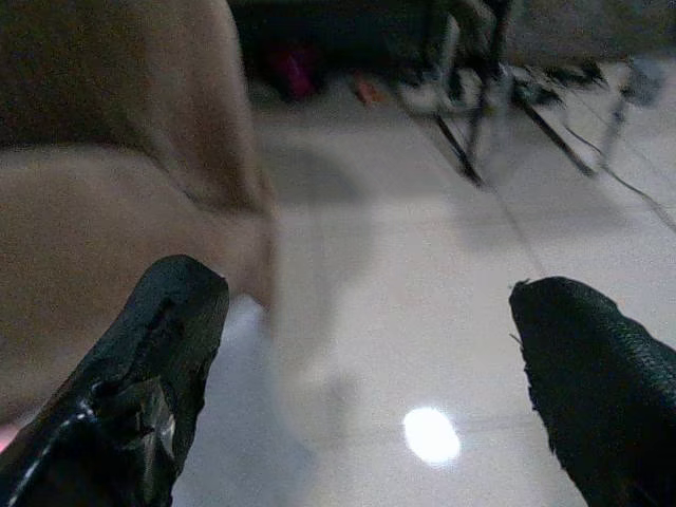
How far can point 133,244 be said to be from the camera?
0.596m

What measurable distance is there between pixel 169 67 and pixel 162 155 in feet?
0.449

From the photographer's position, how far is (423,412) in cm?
80.6

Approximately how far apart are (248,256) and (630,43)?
107.3 centimetres

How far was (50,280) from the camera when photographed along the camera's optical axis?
1.790 ft

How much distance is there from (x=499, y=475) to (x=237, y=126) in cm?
70.9

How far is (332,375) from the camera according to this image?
2.853ft

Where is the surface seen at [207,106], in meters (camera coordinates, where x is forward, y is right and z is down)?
(0.583, -0.178, -0.197)

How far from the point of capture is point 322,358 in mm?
896

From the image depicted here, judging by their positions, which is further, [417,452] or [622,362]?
[417,452]

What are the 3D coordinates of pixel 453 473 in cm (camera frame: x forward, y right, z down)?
(72.8, 19.8, 38.1)

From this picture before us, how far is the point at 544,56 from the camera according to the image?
1.049 m

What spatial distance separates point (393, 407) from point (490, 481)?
201mm

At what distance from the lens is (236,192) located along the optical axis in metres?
0.666

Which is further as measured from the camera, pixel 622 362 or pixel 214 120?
pixel 214 120

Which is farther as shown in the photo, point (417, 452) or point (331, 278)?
point (331, 278)

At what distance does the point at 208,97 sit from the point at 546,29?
2.726 feet

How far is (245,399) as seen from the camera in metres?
0.533

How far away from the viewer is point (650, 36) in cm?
103.9

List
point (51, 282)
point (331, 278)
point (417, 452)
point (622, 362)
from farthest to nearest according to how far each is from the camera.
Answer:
point (331, 278) → point (417, 452) → point (51, 282) → point (622, 362)

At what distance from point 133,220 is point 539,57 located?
100.4cm

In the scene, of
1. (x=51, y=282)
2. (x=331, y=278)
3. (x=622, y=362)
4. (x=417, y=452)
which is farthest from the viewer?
(x=331, y=278)

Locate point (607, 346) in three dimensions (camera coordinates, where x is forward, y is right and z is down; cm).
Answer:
(7.1, 4.5, 1.6)
